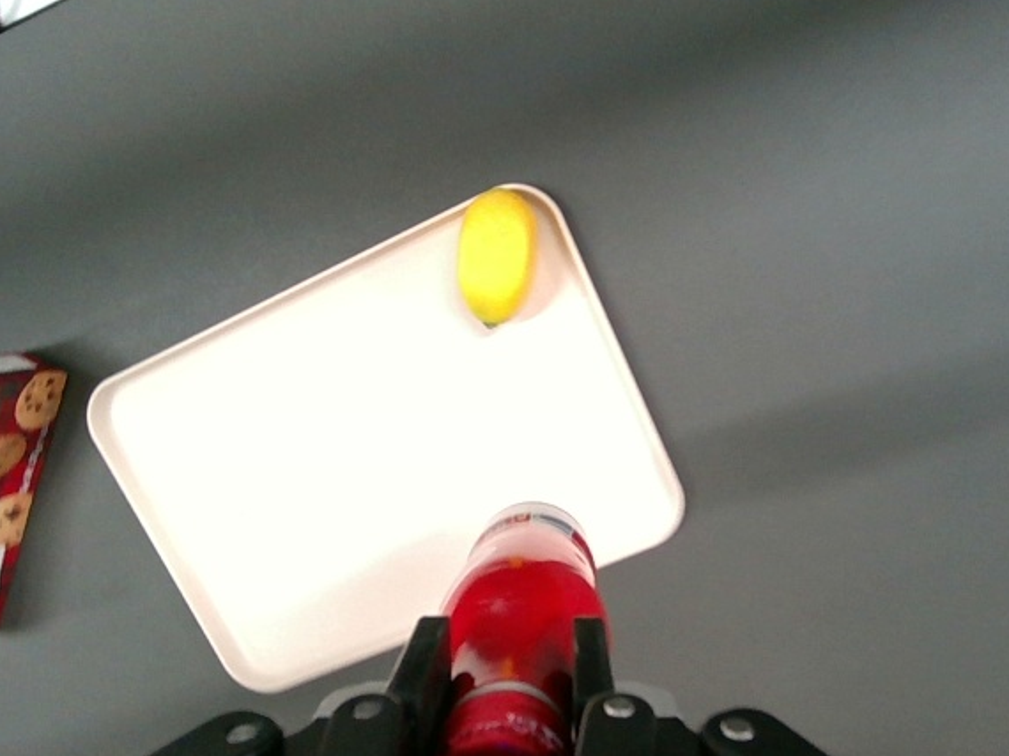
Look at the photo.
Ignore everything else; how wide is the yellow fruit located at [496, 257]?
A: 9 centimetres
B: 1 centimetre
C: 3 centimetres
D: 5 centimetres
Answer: D
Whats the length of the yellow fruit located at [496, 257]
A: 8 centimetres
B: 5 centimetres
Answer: A
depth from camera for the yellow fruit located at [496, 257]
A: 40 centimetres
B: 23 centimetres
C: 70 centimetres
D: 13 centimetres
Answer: A
